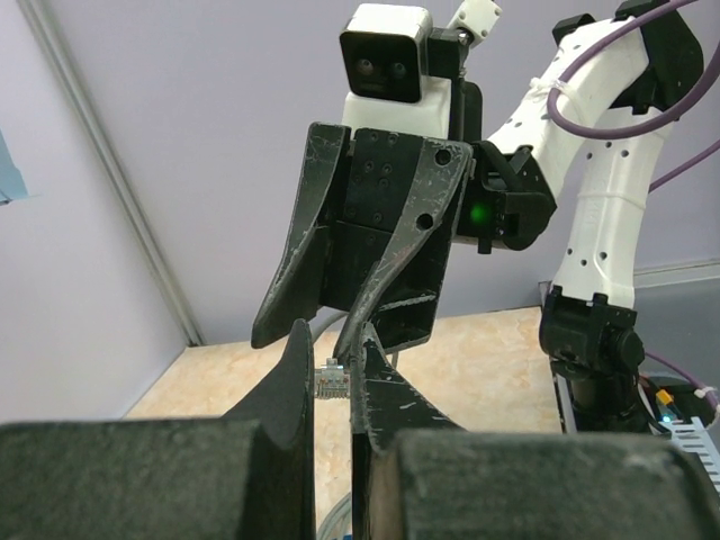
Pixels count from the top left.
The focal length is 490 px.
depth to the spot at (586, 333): 18.8 inches
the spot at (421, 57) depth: 9.1 inches
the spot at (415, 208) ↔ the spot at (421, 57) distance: 2.8 inches
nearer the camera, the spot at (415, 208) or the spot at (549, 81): the spot at (415, 208)
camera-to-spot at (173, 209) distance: 37.2 inches
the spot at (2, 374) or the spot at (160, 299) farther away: the spot at (160, 299)
